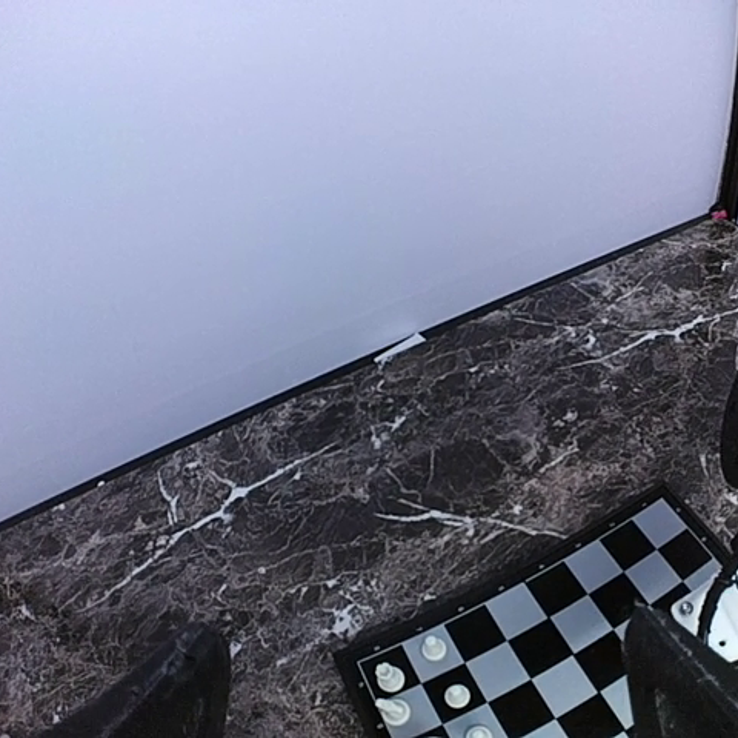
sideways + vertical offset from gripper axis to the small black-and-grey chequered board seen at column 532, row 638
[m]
Right: 0.074 m / down: 0.201 m
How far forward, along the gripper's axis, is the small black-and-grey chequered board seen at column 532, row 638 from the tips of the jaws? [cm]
15.1 cm
